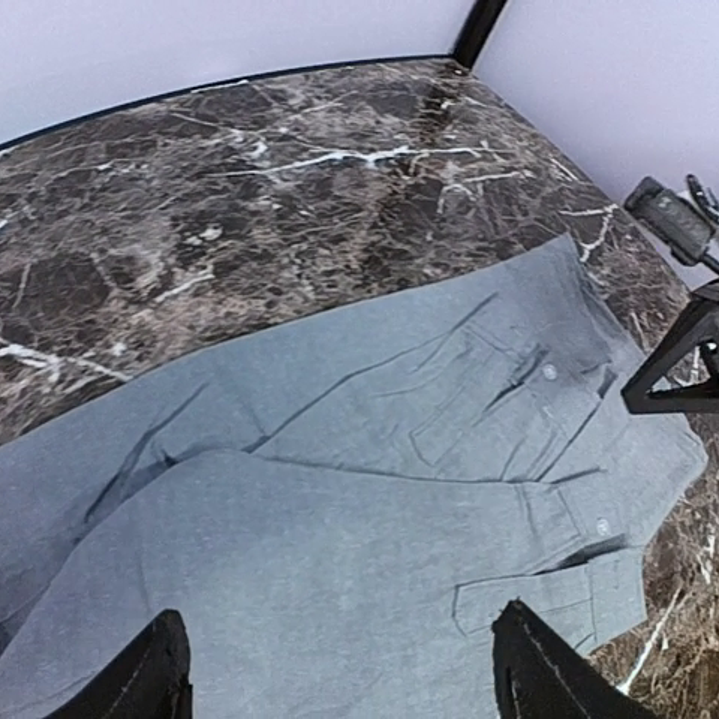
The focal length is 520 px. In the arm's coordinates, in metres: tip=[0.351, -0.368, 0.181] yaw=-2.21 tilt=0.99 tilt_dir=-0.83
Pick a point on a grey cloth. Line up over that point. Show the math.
Grey cloth: at (336, 486)
Going straight down, the gripper lands at: (254, 638)
Error right in the picture ≈ 0.041 m
Error up in the picture ≈ 0.082 m
Picture right, in the arm's axes = (cos(yaw), sin(yaw)) = (cos(-2.21), sin(-2.21)) = (-0.597, -0.803)
Picture up, in the arm's axes = (-sin(yaw), cos(yaw)) = (0.803, -0.597)
Move = error right × picture right + error up × picture up = 0.041 × (-0.597, -0.803) + 0.082 × (0.803, -0.597) = (0.041, -0.082) m
Target = tip + move = (0.351, -0.368) + (0.041, -0.082) = (0.392, -0.450) m
Length of the move = √(0.041² + (-0.082)²) = 0.092 m
Lined up to begin with (within 0.02 m)? 0.092 ≥ 0.02, so no
